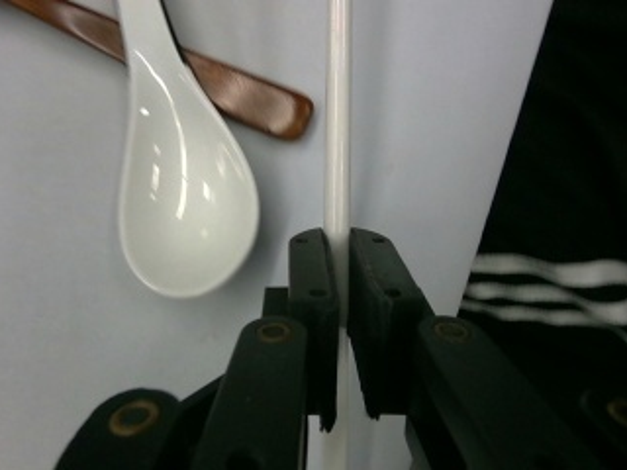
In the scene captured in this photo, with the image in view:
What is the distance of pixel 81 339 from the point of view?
135 millimetres

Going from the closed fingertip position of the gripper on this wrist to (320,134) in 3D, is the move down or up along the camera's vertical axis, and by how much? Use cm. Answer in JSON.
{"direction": "up", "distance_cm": 4.0}

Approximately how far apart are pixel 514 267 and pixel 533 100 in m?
0.076

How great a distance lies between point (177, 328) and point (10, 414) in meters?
0.061

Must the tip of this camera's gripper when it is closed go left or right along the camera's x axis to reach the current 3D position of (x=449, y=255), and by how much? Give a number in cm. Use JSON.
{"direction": "right", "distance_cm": 3.8}

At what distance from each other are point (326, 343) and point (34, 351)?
4.36 inches

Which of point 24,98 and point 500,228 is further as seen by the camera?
point 500,228

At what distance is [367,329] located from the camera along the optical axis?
0.084 m

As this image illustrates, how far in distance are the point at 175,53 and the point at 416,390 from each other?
112mm

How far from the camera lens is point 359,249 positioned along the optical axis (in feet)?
0.308

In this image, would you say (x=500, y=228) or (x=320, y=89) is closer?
(x=320, y=89)

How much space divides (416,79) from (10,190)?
0.137m

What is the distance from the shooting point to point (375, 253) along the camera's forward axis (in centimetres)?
9.2

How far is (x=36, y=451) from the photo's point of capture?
0.135m

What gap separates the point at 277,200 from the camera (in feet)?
0.452

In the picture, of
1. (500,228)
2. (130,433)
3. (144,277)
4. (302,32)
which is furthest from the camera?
(500,228)

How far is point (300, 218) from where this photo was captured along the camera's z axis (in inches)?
5.44

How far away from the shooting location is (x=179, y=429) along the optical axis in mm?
57

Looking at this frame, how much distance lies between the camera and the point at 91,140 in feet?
0.446

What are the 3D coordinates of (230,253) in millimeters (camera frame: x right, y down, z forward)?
(-23, 5, 117)

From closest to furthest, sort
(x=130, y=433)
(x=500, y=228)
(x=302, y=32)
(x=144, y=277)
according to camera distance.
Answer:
(x=130, y=433)
(x=144, y=277)
(x=302, y=32)
(x=500, y=228)

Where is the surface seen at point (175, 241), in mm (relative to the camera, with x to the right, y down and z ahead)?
(-40, 2, 121)

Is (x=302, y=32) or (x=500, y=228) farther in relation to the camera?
(x=500, y=228)

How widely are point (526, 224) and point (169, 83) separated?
0.159m

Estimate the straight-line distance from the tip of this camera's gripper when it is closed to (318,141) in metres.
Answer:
0.045

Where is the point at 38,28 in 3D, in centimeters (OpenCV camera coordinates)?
(-9.0, -6.8, 13.5)

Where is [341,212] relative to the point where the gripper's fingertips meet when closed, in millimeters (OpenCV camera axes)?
(0, -13, -18)
